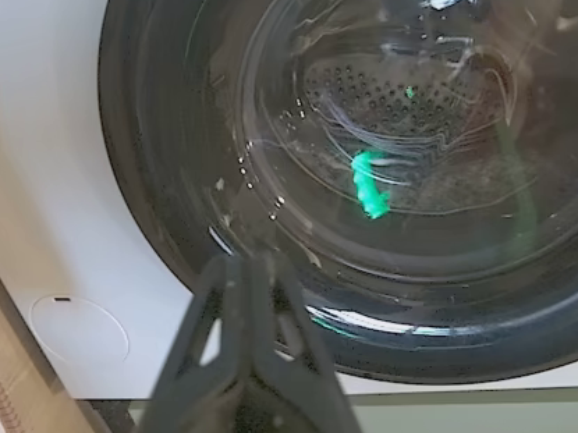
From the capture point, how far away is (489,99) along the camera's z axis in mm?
501

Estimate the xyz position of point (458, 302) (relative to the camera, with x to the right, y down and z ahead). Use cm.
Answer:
(14.0, 7.1, 57.6)

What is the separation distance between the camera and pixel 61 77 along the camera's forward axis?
1.755 ft

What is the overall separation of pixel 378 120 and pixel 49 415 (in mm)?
538

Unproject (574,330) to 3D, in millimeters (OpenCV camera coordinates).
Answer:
(229, 91, 559)

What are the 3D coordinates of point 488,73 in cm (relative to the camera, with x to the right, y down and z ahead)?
(14.2, -10.3, 48.9)

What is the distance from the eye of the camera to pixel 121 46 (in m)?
0.475

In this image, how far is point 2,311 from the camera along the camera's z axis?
2.420ft

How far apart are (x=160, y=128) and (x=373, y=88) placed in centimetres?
16.4

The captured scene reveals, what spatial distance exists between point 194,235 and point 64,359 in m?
0.303

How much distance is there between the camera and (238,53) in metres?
0.497

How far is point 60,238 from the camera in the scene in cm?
64.4

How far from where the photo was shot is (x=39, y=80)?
1.775ft

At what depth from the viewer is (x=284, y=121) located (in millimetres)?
538

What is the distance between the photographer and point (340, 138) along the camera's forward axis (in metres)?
0.545
